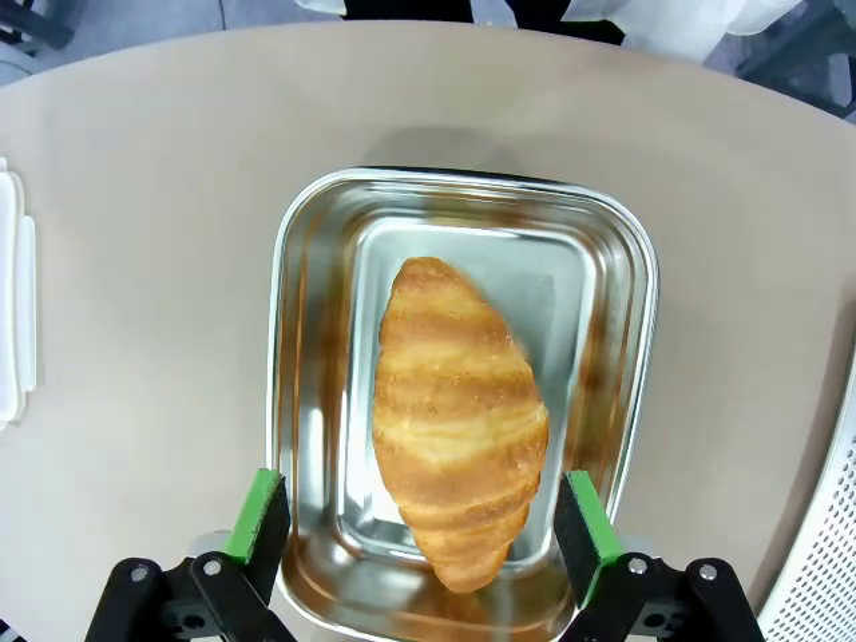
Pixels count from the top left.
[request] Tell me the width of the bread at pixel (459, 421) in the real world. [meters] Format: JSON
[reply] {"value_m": 0.065}
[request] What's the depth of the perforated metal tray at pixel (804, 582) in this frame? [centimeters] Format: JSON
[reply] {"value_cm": 19.8}
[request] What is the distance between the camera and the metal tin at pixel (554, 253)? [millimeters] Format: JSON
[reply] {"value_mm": 190}
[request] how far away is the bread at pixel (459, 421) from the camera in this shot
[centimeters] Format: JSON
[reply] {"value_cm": 16.6}
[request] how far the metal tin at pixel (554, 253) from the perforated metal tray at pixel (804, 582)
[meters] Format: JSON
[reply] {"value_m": 0.251}
